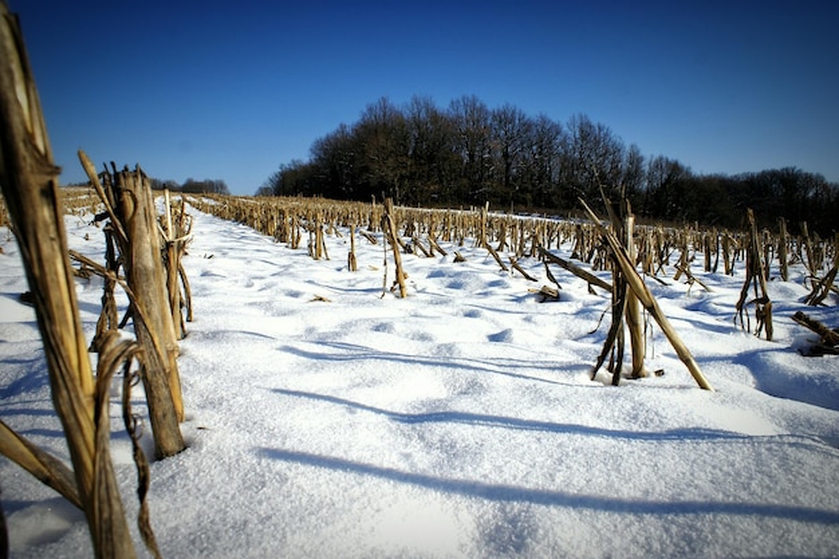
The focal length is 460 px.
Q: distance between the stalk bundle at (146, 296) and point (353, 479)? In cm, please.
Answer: 24.8
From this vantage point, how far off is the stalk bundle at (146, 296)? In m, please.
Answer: 0.417
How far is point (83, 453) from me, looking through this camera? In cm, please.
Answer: 26.1
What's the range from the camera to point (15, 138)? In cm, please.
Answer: 22.9
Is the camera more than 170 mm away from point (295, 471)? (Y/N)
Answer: Y
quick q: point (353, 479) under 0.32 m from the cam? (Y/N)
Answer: N
